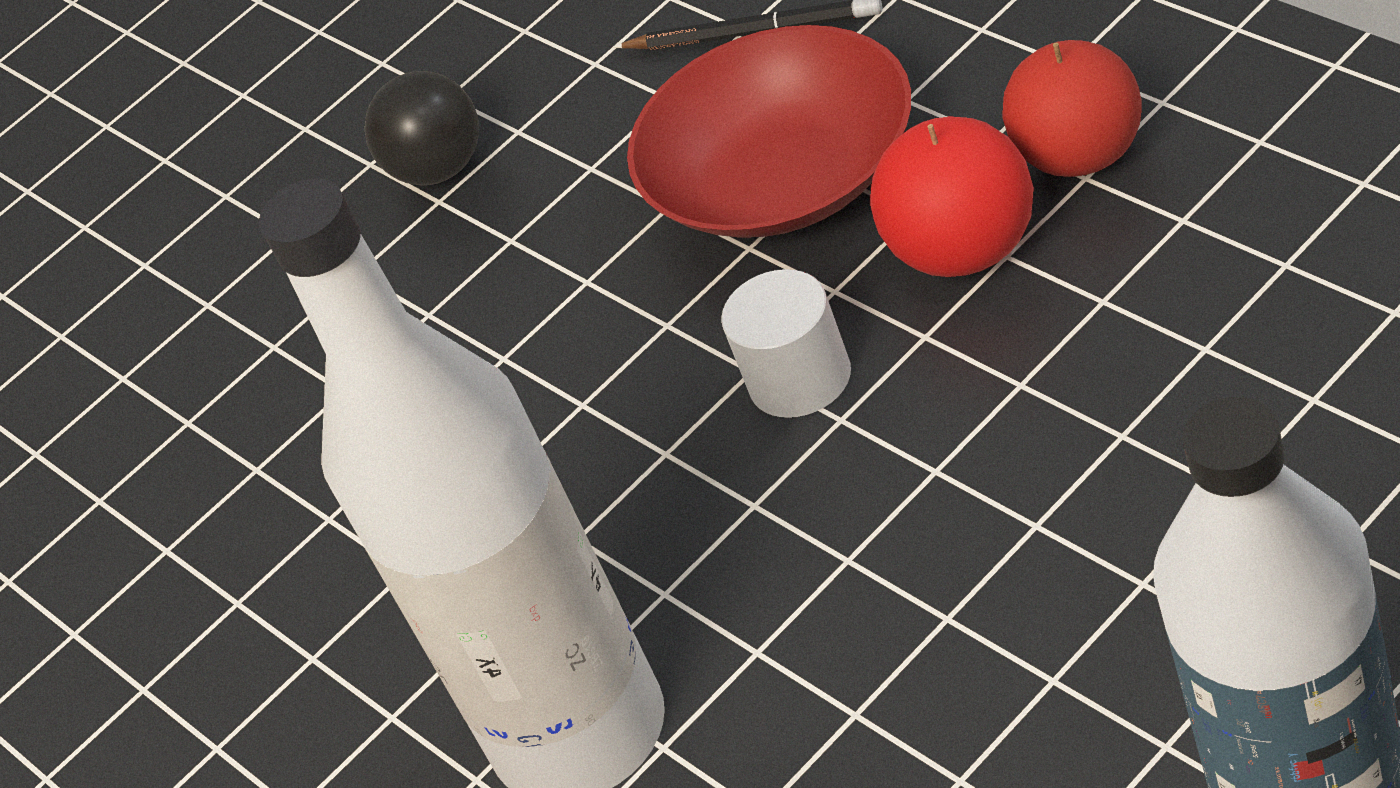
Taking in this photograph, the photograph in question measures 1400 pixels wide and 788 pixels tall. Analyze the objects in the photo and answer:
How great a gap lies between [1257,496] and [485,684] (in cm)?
33.2

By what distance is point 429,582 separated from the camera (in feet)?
3.374

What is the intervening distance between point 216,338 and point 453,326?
5.03 inches

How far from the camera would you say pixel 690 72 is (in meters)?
1.365

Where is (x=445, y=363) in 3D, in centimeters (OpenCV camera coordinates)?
(-9.0, -1.1, 99.3)

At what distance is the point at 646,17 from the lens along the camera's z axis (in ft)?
4.777

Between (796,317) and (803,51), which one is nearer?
(796,317)

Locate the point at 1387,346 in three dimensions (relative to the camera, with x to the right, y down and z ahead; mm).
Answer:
(286, -20, 1168)

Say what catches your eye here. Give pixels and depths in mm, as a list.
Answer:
- bottle [1273,617]: 892 mm
- pencil [754,24]: 1416 mm

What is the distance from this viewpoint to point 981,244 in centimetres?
122.7

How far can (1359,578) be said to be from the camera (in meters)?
0.902

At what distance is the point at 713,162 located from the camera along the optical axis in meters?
1.358

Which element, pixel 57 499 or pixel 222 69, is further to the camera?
pixel 222 69

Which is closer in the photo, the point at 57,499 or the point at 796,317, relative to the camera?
the point at 796,317

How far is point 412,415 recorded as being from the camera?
0.985 metres

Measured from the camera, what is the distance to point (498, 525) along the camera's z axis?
3.334ft

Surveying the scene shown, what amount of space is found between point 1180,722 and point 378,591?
0.366 m

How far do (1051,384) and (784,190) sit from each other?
0.191 metres
